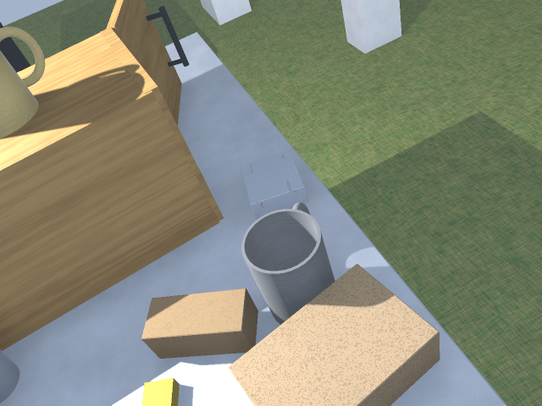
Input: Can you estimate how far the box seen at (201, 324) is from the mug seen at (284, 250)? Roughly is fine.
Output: roughly 0.12 m
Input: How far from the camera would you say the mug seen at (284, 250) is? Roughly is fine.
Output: roughly 0.51 m
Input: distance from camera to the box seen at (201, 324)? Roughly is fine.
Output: roughly 0.47 m
